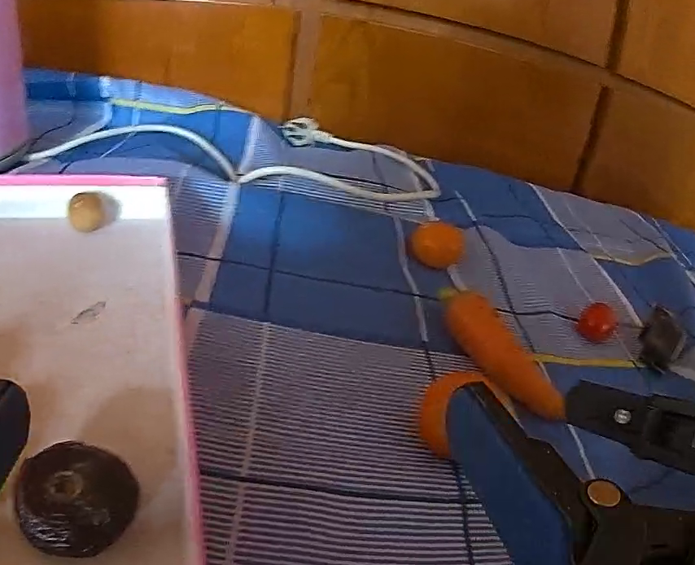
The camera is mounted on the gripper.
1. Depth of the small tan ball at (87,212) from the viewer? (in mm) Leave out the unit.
286
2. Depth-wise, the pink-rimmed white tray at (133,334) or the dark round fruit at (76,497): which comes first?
dark round fruit
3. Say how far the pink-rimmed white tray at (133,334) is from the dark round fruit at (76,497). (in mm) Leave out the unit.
112
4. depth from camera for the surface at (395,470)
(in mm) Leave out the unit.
208
